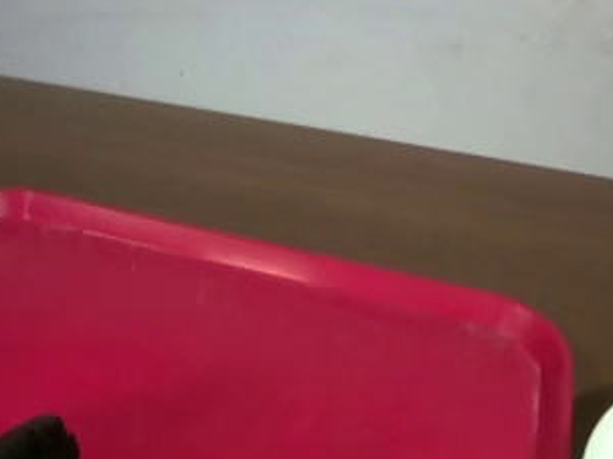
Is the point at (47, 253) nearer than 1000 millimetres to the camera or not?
Yes.

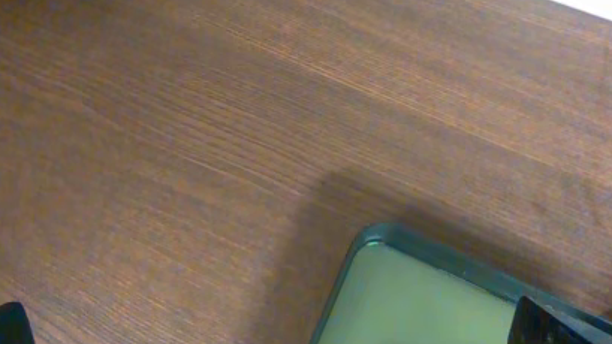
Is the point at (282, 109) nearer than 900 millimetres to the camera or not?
Yes.

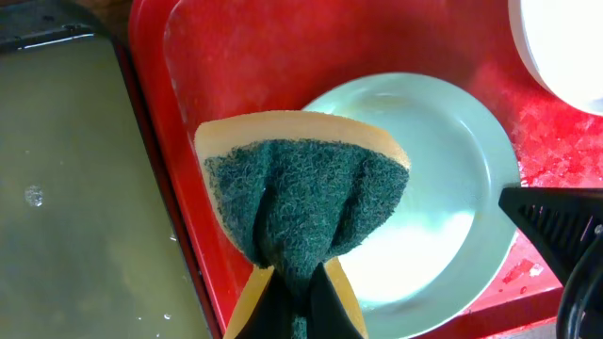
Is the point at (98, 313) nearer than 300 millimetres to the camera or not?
Yes.

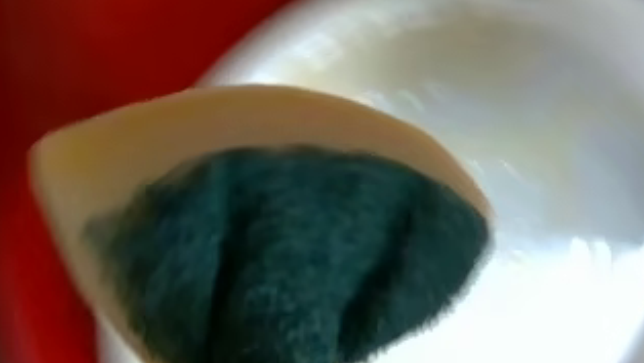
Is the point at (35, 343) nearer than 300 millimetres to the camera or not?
Yes.

